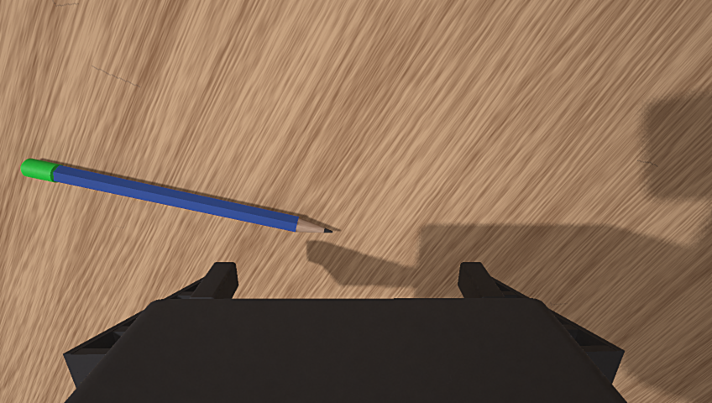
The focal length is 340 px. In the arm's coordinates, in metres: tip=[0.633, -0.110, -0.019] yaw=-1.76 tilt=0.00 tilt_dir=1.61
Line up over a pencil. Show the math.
Pencil: pixel (165, 196)
Where the gripper would land: (349, 231)
Offset right in the image ≈ -0.085 m
Offset up in the image ≈ 0.021 m
Image right, in the arm's axes = (cos(yaw), sin(yaw)) = (cos(-1.76), sin(-1.76)) = (-0.188, -0.982)
Image up, in the arm's axes = (-sin(yaw), cos(yaw)) = (0.982, -0.188)
Move = offset right * image right + offset up * image up = -0.085 * (-0.188, -0.982) + 0.021 * (0.982, -0.188) = (0.037, 0.080) m
New position = tip + move = (0.633, -0.110) + (0.037, 0.080) = (0.670, -0.030) m
Distance to move = sqrt(0.037^2 + 0.080^2) = 0.088 m
Lined up before moving (within 0.02 m)? 0.088 >= 0.02, so no
